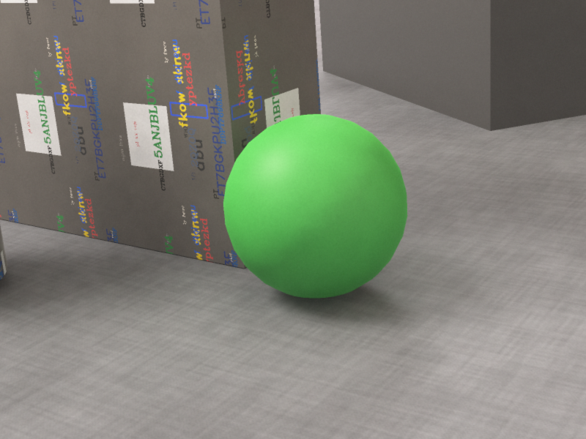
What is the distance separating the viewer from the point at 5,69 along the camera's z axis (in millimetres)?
422

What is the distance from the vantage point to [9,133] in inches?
17.11

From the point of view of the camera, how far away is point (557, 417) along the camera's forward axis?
0.842 feet

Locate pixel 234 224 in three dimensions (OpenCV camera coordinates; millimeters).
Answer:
(-20, 2, 324)

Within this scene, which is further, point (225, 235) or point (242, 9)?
point (225, 235)

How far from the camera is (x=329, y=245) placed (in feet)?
1.015

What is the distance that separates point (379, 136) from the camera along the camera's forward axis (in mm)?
566

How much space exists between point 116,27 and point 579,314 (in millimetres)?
209

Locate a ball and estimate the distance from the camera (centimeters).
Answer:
(315, 206), 30.6 centimeters

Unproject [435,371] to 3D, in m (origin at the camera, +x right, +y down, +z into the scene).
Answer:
(0.044, 0.047, 0.286)

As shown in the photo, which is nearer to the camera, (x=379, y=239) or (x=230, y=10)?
(x=379, y=239)

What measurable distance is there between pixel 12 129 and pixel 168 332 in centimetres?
16.0

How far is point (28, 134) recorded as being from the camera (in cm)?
42.7

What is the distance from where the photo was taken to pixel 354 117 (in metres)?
0.619

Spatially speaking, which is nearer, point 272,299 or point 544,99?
point 272,299

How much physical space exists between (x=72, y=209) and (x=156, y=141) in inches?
2.69

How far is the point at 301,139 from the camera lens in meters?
0.315

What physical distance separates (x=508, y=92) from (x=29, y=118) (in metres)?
0.284
